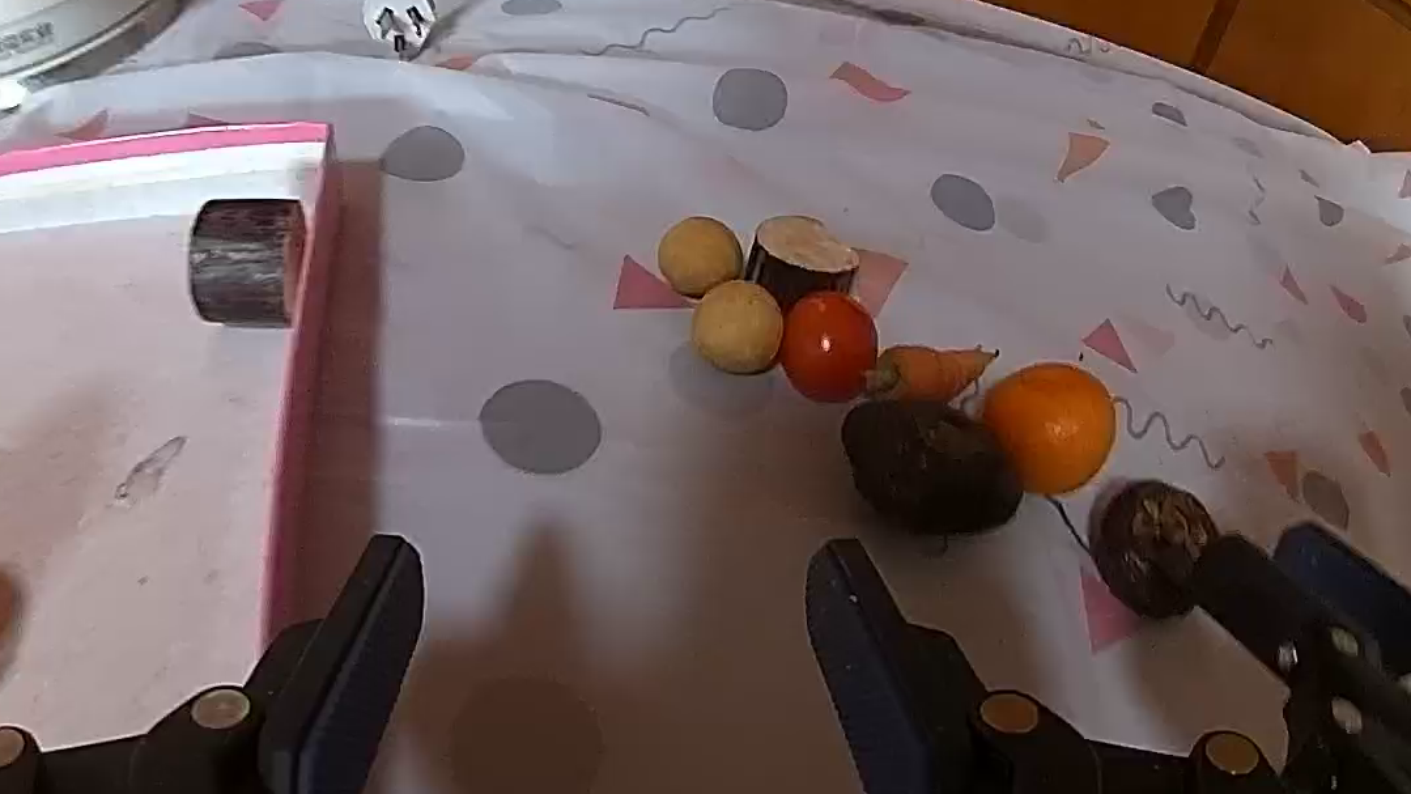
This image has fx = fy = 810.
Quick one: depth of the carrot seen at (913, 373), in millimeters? 211 millimeters
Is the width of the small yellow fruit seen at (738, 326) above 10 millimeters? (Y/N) Y
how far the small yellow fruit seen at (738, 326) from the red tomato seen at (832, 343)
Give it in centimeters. 2.6 centimeters
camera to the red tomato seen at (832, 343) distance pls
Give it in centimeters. 21.3 centimeters
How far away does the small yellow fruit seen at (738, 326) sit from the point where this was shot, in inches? 8.5 inches
